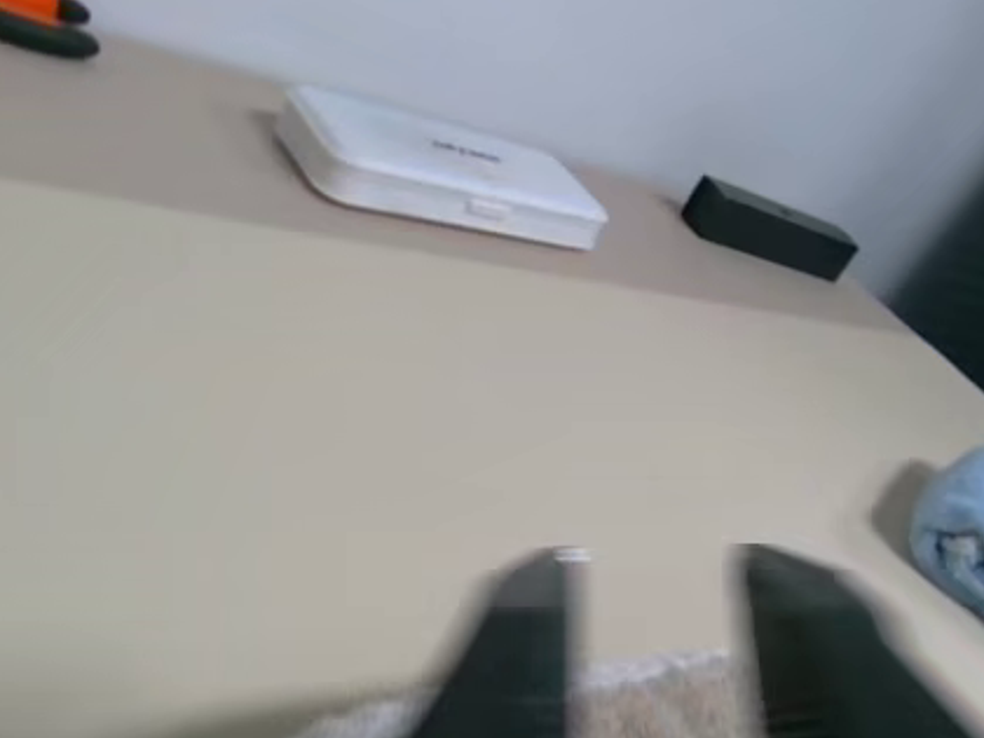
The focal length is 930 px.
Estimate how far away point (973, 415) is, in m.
0.748
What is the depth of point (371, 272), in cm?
42.6
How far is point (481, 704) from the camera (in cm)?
7.3
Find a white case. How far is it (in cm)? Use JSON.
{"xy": [376, 155], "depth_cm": 46.1}
